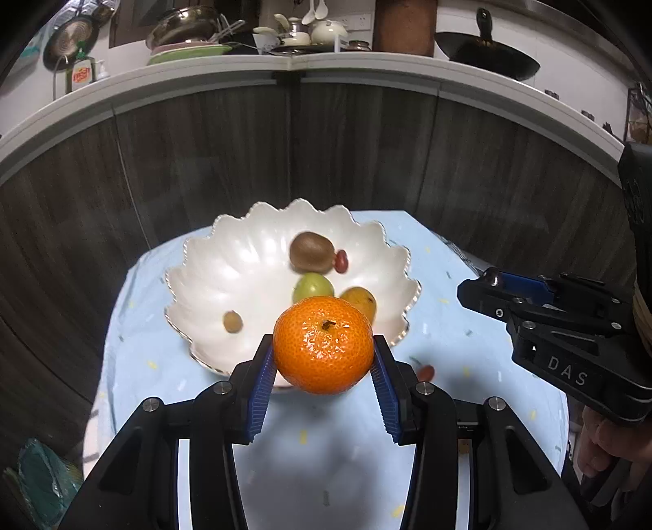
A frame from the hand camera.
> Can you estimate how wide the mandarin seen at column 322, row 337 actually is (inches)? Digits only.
1.7
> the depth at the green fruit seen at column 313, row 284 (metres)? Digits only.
0.269
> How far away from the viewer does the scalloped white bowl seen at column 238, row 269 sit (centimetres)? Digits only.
33.5
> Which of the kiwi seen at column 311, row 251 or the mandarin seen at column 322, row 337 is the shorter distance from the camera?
mandarin
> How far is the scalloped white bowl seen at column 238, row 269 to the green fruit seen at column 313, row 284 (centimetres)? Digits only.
12.7
